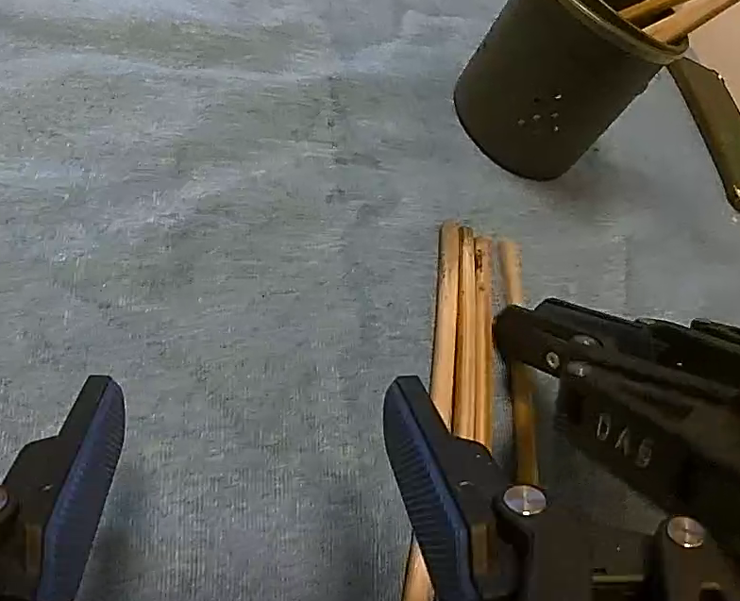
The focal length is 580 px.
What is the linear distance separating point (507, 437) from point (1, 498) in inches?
6.86

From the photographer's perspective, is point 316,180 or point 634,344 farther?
point 316,180

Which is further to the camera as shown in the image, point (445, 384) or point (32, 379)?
point (445, 384)

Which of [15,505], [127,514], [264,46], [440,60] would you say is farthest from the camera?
[440,60]

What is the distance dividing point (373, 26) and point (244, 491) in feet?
0.794

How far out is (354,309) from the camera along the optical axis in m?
0.207

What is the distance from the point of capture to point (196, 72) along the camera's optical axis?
229 millimetres

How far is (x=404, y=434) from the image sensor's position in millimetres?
113

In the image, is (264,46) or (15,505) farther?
(264,46)

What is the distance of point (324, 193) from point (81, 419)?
14.8 centimetres

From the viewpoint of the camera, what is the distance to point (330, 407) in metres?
0.187

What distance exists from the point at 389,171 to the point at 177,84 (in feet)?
0.320

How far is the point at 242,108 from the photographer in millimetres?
229

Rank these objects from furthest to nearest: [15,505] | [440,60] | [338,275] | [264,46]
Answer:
1. [440,60]
2. [264,46]
3. [338,275]
4. [15,505]

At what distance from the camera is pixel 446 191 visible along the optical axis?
25.1 centimetres

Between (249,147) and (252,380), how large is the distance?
96 millimetres

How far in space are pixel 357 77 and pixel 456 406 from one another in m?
0.159

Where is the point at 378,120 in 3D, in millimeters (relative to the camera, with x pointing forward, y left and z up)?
(255, -6, 81)

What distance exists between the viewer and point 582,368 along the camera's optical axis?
0.148m

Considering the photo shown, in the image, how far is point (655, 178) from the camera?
0.330 m

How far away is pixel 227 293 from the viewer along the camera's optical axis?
19.1 cm

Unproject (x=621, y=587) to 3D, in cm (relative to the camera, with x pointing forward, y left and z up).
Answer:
(7.5, -4.0, -4.4)

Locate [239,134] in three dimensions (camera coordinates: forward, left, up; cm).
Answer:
(22.2, 5.2, 6.7)
